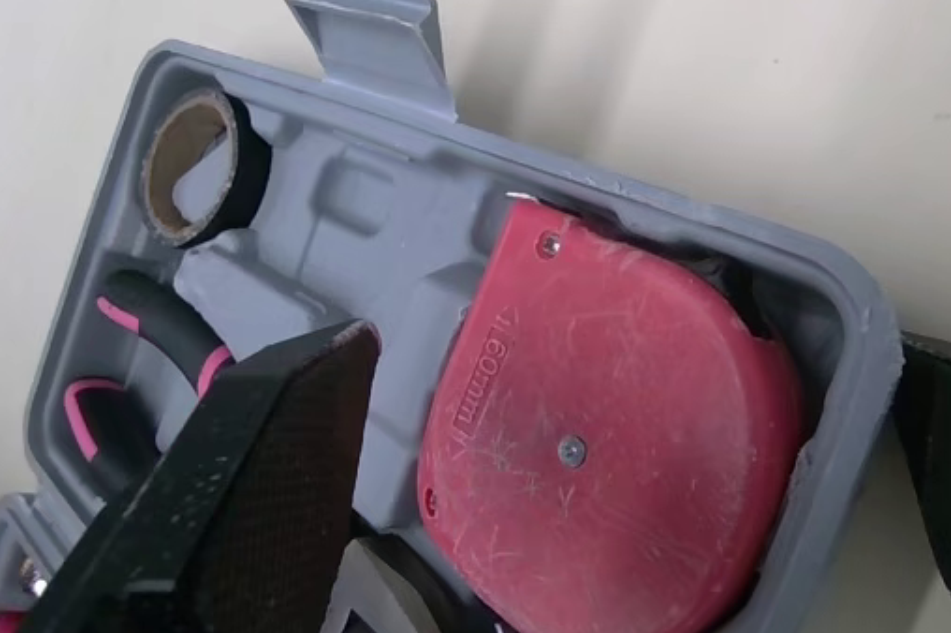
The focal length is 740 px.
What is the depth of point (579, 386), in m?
0.104
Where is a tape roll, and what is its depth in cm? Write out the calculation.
Pixel: (208, 118)
Opposite edges: (174, 246), (237, 100)
Size in the image = √((237 - 174)² + (246 - 100)²) = 159 px
Physical size ≈ 3.9 cm
Distance = focal length × physical size / size in the image = 740 × 3.9 / 159 = 18.2 cm
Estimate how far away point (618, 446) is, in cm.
9.8
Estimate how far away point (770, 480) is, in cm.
8.9
